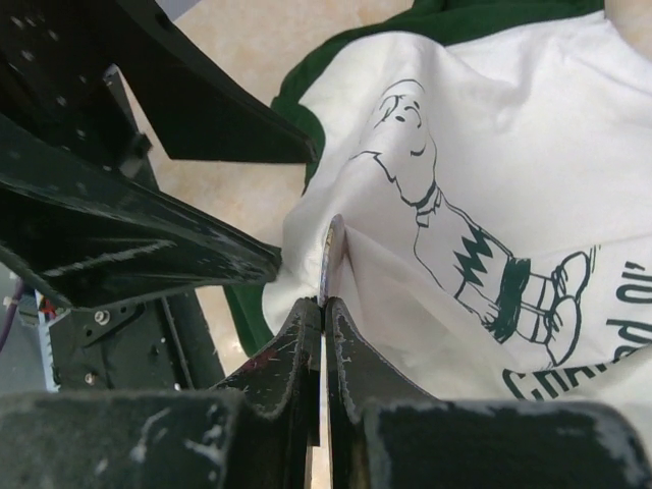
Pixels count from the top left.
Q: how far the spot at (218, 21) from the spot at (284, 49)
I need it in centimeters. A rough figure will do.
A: They're about 12cm apart.
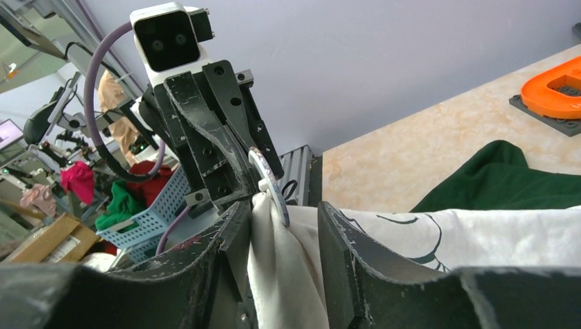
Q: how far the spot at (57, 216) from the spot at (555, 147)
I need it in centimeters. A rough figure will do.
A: They're about 379cm apart.
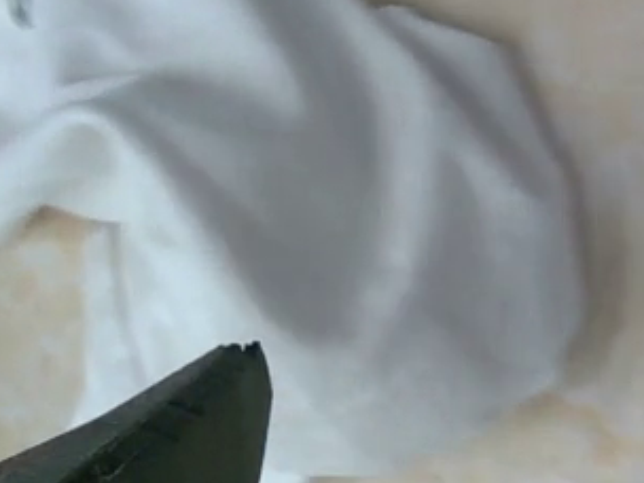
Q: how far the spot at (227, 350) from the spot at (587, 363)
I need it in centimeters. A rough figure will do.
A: They're about 12cm apart.
